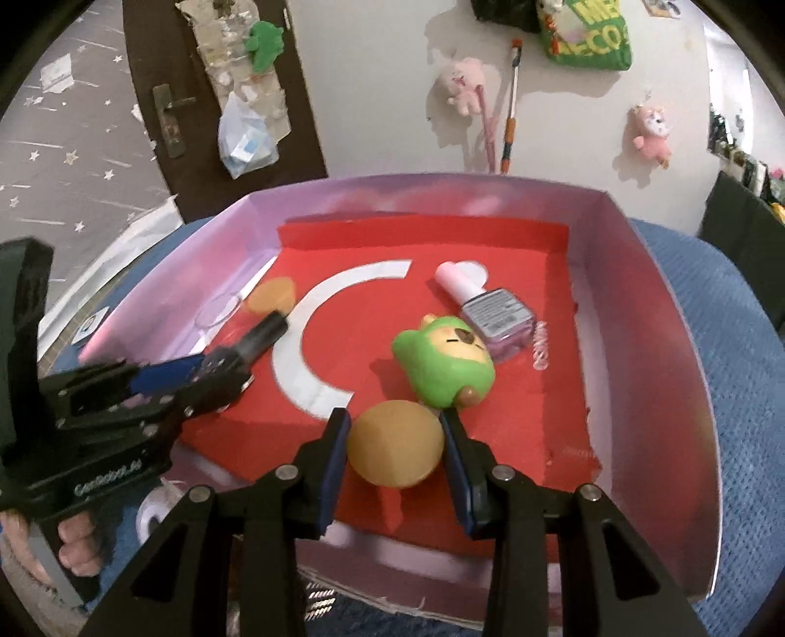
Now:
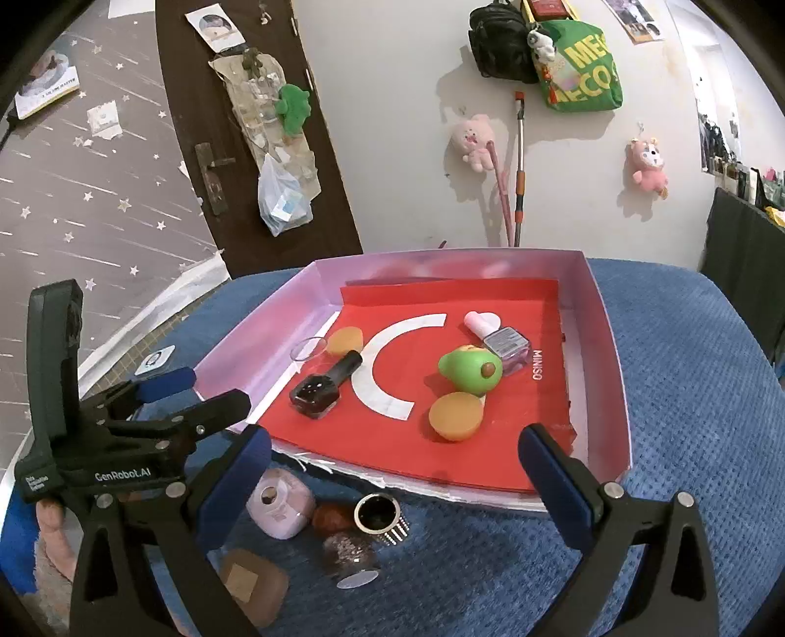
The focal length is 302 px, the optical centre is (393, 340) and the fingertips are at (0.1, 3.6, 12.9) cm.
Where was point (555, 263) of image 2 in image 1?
[566, 204]
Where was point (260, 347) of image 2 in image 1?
[179, 306]
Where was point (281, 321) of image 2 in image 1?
[206, 270]
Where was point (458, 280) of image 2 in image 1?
[432, 216]
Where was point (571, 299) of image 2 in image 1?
[584, 254]
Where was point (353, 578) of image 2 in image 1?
out of view
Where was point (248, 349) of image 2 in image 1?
[166, 308]
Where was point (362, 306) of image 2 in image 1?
[303, 250]
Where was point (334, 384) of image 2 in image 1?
[245, 360]
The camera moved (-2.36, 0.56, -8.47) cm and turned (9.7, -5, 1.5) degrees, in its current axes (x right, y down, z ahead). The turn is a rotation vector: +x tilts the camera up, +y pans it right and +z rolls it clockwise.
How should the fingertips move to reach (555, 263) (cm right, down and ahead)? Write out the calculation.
In image 1: (566, 204)
Lens distortion: too large to triangulate
Estimated depth ~ 25.3 cm
Right of the camera ~ 15.5 cm
Down from the camera ~ -7.4 cm
Offset = (right, down, depth) - fingertips = (15.5, -7.4, 25.3) - (0.1, 3.6, 12.9) = (15.4, -11.0, 12.4) cm
Between the fingers? no
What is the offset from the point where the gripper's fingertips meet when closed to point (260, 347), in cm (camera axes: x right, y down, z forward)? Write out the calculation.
In image 1: (179, 306)
Lens distortion: too large to triangulate
Estimated depth ~ 30.0 cm
Right of the camera ~ -14.2 cm
Down from the camera ~ 0.7 cm
Offset = (right, down, depth) - fingertips = (-14.2, 0.7, 30.0) - (0.1, 3.6, 12.9) = (-14.3, -2.9, 17.1) cm
Between the fingers? no
